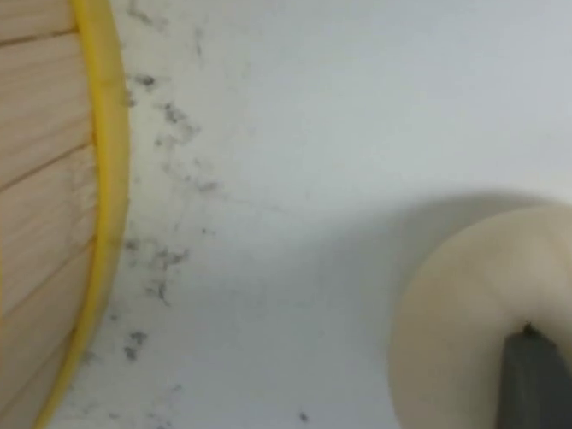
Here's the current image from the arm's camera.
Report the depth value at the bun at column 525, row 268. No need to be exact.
11 centimetres
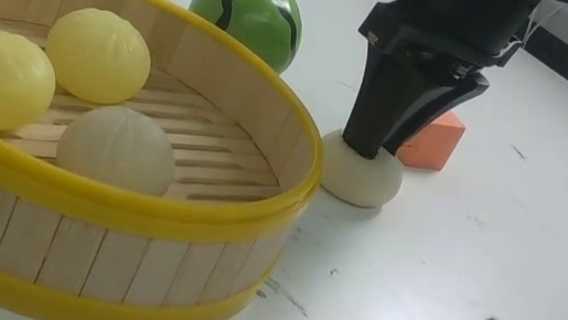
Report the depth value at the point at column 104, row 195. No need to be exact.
37 centimetres
